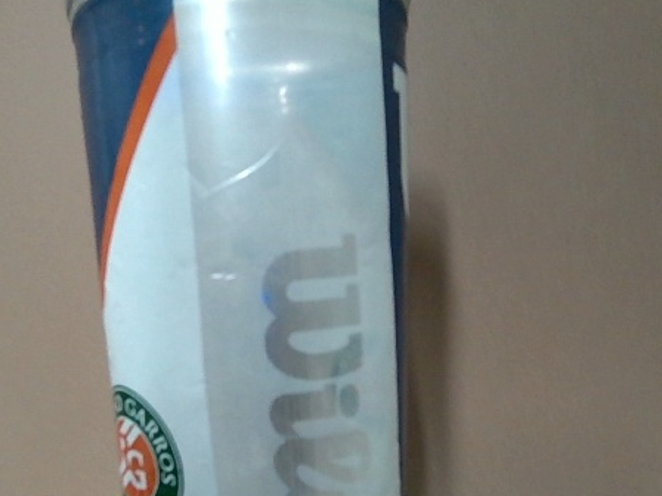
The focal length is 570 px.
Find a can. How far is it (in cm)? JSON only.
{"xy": [241, 87], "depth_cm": 10.1}
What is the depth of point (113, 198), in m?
0.111
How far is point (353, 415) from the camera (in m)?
0.111
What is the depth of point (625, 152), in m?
0.208
